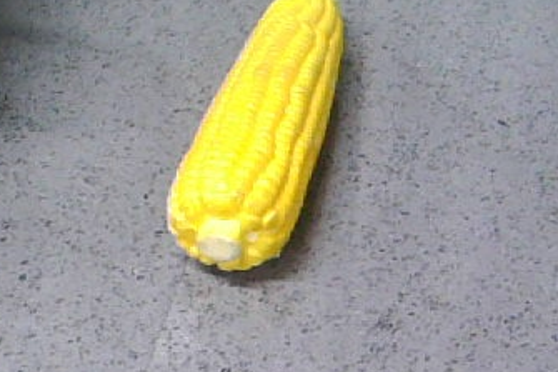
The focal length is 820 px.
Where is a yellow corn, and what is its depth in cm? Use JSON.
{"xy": [234, 204], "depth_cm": 30.0}
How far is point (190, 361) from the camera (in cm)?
30.8
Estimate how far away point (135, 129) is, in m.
0.39
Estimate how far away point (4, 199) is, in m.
0.36
